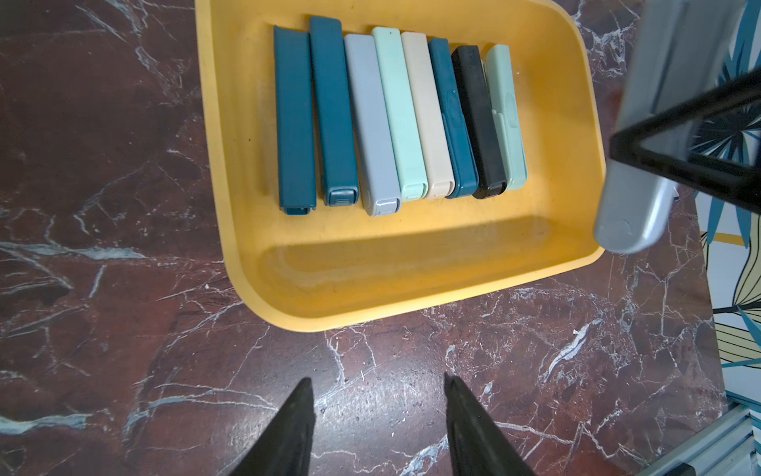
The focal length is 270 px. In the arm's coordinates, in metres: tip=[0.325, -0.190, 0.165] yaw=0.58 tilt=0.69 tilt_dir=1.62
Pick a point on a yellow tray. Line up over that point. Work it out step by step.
Yellow tray: pixel (331, 268)
Where the gripper would land: (313, 318)
Offset right in the image ≈ 0.013 m
Offset up in the image ≈ 0.040 m
Image right, in the arm's axes = (cos(yaw), sin(yaw)) = (cos(0.58), sin(0.58)) = (0.836, 0.548)
Image up, in the arm's axes = (-sin(yaw), cos(yaw)) = (-0.548, 0.836)
Move = offset right * image right + offset up * image up = 0.013 * (0.836, 0.548) + 0.040 * (-0.548, 0.836) = (-0.011, 0.041) m
New position = tip + move = (0.325, -0.190) + (-0.011, 0.041) = (0.314, -0.149) m
Distance to move = sqrt((-0.011)^2 + 0.041^2) = 0.042 m
Lined up before the move (within 0.02 m)? 0.042 >= 0.02, so no
